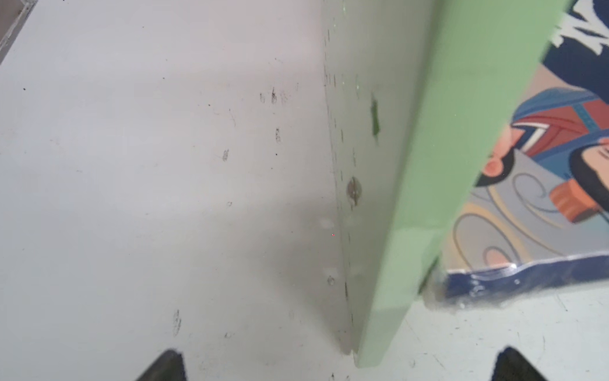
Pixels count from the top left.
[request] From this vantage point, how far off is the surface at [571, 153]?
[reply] about 9.8 centimeters
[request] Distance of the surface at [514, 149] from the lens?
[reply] about 10.1 centimeters
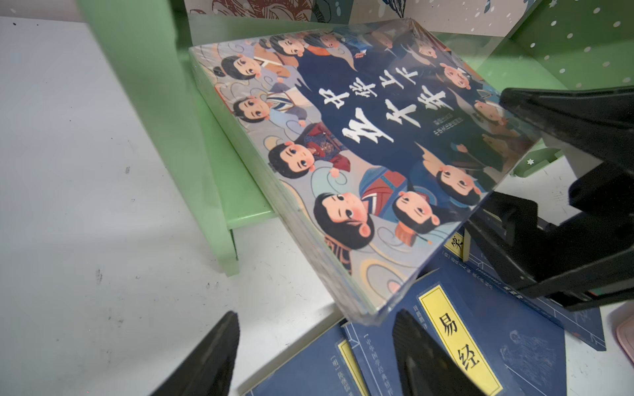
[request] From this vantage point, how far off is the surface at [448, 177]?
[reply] about 13.0 centimeters
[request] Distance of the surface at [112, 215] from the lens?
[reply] about 22.3 centimeters
